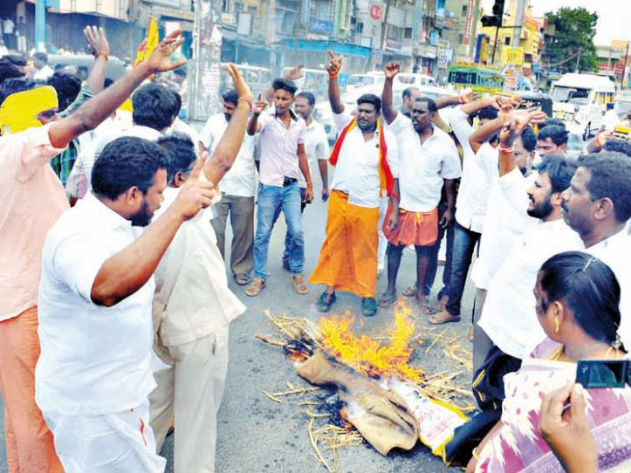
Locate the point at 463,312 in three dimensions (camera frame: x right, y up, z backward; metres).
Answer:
(1.49, -0.77, -5.77)

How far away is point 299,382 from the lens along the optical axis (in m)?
4.10

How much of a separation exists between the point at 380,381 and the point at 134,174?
2.53 metres

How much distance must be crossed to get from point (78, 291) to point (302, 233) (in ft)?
13.8

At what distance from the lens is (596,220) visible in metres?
2.58

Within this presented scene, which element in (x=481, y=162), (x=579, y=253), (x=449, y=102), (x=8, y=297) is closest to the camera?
(x=579, y=253)

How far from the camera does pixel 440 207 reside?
19.7ft

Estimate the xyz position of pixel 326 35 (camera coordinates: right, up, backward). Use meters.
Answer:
(0.76, 13.47, -38.44)

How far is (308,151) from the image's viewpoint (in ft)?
21.6

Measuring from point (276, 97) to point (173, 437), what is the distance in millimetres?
3496

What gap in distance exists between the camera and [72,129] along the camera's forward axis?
2.40 m

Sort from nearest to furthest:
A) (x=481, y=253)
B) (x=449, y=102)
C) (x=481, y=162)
1. (x=481, y=253)
2. (x=481, y=162)
3. (x=449, y=102)

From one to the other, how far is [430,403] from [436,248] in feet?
8.25

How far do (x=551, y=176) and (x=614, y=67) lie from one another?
83003 mm

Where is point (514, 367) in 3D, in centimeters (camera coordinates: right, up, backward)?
(94, -62, -271)

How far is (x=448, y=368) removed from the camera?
4.52 metres

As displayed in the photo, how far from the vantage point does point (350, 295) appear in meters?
6.03

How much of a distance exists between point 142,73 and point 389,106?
11.5 ft

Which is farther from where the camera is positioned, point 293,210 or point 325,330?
point 293,210

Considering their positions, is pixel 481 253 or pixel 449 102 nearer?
pixel 481 253

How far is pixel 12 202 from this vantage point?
257 cm

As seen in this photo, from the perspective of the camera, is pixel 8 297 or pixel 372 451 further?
pixel 372 451

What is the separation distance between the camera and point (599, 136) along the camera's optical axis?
5.78m
